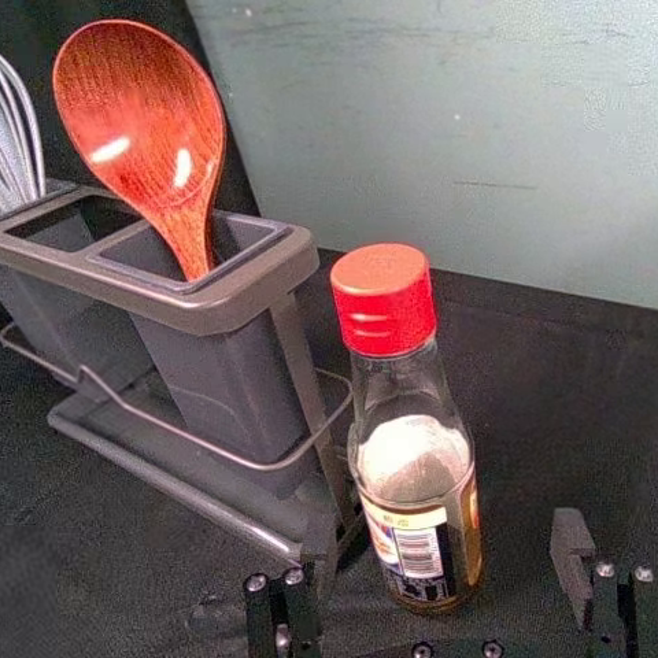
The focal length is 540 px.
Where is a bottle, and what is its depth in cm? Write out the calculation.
Location: (416, 494)
Edges: (349, 434), (463, 421)
Span in the image = sqrt((463 - 349)^2 + (434 - 421)^2) = 115 px
Physical span: about 4.1 cm
Distance = focal length * physical span / span in the image = 540 * 4.1 / 115 = 19.3 cm
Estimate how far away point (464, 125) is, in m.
0.74
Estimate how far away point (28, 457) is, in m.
0.36
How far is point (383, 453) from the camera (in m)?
0.18
